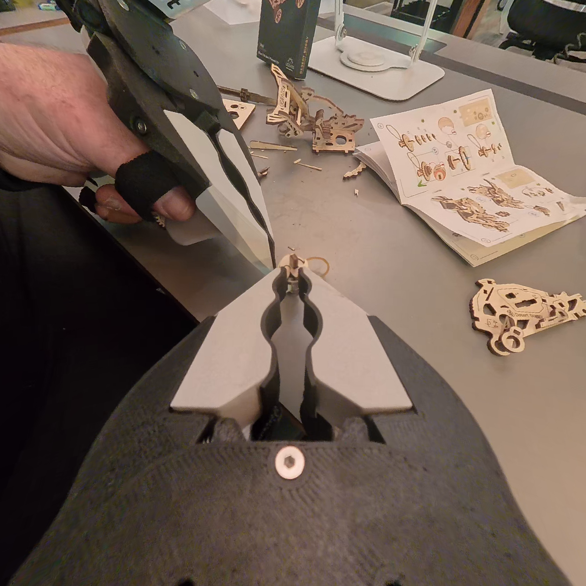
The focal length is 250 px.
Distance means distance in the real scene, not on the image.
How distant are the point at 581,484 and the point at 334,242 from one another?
205 mm

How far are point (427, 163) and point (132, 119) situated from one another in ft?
0.83

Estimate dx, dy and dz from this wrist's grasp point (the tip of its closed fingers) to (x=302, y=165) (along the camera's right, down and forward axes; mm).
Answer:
(10, -124, 114)

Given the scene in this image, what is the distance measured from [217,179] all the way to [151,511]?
0.455 feet

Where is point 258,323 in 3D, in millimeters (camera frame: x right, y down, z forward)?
(-12, 11, 90)

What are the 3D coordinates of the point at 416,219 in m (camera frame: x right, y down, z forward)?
(0.115, -0.069, 0.230)

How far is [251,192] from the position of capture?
0.17 meters

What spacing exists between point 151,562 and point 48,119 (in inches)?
7.18

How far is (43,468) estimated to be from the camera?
0.463 ft

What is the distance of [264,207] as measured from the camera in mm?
171

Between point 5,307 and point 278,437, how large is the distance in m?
0.20

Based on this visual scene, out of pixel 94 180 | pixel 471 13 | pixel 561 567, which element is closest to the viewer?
pixel 561 567

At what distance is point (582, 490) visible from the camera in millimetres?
130

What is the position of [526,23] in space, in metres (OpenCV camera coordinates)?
(1.142, -1.319, 1.205)

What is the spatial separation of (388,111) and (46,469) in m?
0.48

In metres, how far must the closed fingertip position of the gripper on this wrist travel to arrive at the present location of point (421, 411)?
0.10

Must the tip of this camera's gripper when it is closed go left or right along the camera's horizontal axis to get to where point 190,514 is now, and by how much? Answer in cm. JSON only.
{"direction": "left", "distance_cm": 1.8}

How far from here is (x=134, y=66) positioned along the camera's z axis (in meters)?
0.12

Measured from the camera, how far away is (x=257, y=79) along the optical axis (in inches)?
14.50

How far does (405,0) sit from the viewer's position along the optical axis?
242.4 centimetres

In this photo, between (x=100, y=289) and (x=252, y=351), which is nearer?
(x=252, y=351)

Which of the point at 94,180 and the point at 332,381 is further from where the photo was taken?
the point at 94,180

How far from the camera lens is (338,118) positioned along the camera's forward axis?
0.27 m

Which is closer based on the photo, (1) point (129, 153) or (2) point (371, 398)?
(2) point (371, 398)

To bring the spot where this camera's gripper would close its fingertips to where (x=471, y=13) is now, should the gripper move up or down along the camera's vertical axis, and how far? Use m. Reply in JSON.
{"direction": "up", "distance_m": 1.899}

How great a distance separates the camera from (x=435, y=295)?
189mm

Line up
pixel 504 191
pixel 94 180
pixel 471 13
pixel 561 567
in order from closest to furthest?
pixel 561 567, pixel 94 180, pixel 504 191, pixel 471 13
